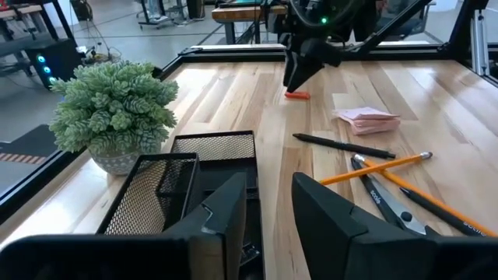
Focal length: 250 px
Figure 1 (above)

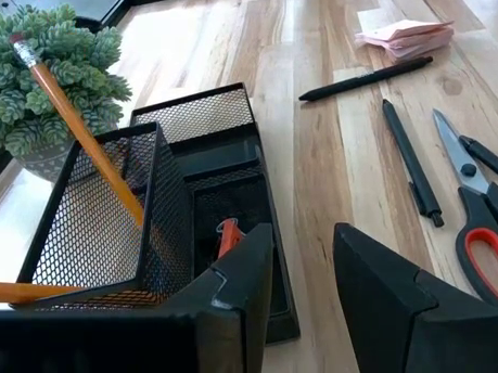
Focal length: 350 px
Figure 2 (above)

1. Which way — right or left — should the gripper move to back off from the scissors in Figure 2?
left
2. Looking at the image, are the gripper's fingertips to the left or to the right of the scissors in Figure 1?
left
